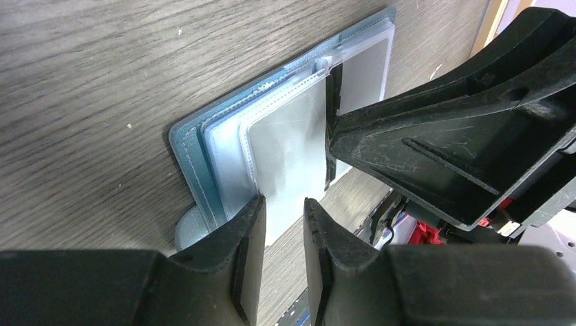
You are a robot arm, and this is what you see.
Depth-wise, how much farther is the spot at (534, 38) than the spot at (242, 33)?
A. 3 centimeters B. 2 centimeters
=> A
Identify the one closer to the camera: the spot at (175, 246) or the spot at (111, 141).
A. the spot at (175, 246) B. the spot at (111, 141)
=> B
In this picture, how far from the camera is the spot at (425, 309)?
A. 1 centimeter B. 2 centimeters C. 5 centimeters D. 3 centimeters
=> D
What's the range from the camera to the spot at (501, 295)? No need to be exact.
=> 3 centimeters.
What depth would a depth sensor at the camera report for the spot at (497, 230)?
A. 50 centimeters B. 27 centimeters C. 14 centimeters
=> C
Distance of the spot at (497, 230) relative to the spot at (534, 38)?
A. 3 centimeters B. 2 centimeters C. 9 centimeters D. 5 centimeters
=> C
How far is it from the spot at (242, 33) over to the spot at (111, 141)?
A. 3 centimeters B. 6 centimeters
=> B
